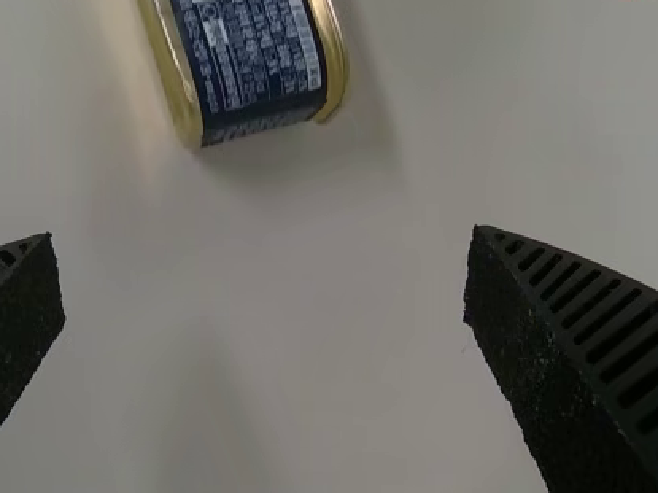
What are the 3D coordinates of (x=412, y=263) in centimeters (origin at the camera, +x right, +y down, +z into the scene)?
(3.2, 0.7, 24.6)

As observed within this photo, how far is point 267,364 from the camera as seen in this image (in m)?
0.224

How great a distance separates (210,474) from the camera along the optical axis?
21.4 centimetres

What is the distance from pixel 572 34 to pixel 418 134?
0.092 metres

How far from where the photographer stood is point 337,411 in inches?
9.06

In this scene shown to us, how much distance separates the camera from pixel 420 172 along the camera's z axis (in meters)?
0.250

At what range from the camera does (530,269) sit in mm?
105

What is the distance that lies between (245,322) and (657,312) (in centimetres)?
15.5

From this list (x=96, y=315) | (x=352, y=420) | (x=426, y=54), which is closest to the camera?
(x=96, y=315)

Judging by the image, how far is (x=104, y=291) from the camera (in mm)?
210

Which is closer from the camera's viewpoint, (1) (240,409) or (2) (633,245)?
(1) (240,409)

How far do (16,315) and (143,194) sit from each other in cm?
11.5

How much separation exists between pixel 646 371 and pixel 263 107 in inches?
5.32

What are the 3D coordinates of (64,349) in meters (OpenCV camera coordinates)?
(-0.088, 0.034, 0.204)

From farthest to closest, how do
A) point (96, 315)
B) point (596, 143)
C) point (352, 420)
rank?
1. point (596, 143)
2. point (352, 420)
3. point (96, 315)

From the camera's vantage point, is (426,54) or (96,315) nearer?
(96,315)

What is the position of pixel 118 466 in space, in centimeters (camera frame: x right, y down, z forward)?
(-7.1, 7.4, 20.5)

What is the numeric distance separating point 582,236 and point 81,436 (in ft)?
0.702

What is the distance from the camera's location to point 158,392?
211mm

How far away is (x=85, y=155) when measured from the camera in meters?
0.211

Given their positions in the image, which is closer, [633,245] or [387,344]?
[387,344]

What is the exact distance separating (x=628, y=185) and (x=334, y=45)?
16.6cm

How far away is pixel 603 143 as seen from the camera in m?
0.280
